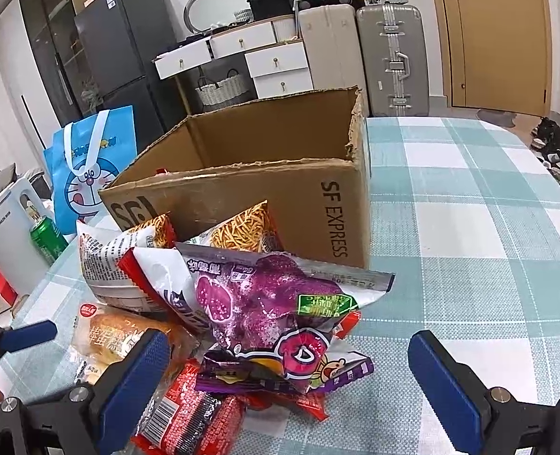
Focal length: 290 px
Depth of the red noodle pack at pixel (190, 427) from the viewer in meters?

roughly 0.110 metres

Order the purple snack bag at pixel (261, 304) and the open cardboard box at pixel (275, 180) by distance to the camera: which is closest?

the purple snack bag

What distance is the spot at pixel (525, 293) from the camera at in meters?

roughly 0.144 metres

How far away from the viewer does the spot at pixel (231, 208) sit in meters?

roughly 0.162 metres

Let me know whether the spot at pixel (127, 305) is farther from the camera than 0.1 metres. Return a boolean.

true

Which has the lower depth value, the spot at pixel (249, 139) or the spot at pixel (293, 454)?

the spot at pixel (293, 454)

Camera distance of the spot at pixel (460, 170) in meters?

roughly 0.275 metres

